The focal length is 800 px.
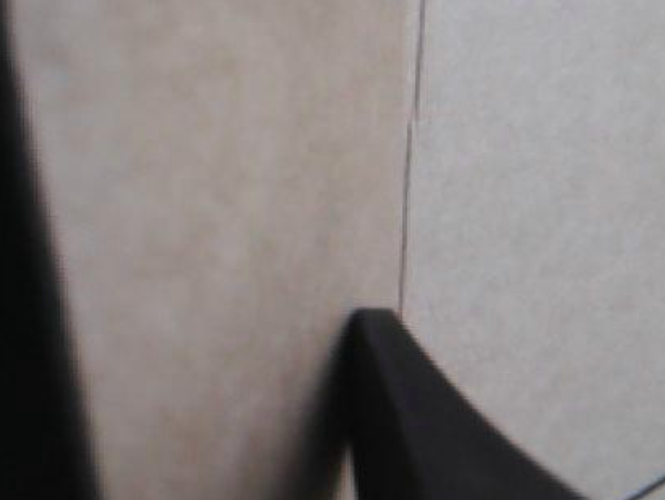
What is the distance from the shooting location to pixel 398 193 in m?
0.130

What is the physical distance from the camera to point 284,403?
0.091 meters

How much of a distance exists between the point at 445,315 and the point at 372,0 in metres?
0.077

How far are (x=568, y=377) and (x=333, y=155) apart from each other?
0.411ft

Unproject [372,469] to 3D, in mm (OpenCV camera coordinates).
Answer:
(5, 26, 102)

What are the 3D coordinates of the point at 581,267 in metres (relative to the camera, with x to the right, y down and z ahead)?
(0.055, 0.003, 0.187)

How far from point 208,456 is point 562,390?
141 millimetres

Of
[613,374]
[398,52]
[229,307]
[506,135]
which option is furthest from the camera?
[613,374]

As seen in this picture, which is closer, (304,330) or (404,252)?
(304,330)

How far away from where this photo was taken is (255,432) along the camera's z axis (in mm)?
84

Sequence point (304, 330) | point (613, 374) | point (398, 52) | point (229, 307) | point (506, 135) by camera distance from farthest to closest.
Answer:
1. point (613, 374)
2. point (506, 135)
3. point (398, 52)
4. point (304, 330)
5. point (229, 307)

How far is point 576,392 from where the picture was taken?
0.204 metres

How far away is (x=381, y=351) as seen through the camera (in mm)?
104

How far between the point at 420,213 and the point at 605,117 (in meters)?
0.053

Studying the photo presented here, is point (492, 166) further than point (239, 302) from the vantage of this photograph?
Yes

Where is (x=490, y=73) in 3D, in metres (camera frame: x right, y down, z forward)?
(0.029, -0.032, 0.147)

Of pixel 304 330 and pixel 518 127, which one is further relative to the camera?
pixel 518 127

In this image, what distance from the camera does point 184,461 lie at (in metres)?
0.071

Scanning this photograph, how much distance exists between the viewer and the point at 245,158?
0.235ft

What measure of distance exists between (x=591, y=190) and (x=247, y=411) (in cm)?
12.1

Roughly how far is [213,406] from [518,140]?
103 millimetres

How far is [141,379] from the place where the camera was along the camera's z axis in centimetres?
6.1

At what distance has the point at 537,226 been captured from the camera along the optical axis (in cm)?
17.2
